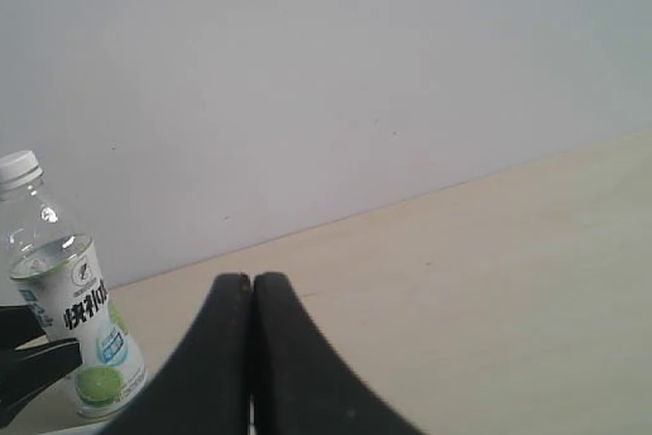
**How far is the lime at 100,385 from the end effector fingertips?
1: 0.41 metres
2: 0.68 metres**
1

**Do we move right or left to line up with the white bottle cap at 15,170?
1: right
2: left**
2

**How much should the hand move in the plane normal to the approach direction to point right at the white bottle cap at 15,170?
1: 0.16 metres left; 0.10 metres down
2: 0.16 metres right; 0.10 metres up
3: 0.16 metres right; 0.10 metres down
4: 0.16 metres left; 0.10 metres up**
1

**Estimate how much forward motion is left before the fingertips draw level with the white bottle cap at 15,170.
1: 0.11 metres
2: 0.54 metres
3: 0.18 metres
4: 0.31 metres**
4

